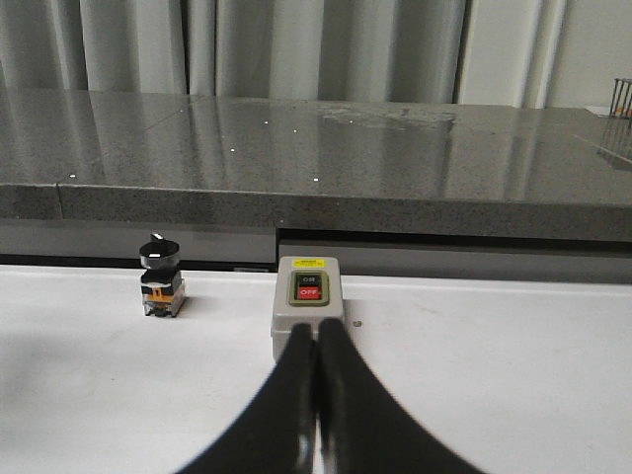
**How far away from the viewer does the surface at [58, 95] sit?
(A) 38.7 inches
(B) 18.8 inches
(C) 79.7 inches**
(A)

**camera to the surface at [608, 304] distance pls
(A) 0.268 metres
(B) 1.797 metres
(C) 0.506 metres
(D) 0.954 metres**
(C)

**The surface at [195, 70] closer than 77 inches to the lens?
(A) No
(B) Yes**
(B)

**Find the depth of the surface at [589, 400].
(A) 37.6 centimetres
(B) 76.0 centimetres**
(A)

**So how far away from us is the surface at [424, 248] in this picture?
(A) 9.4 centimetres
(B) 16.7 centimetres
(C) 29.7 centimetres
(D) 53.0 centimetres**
(D)

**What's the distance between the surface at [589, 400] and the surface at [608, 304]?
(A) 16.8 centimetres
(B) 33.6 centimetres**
(A)

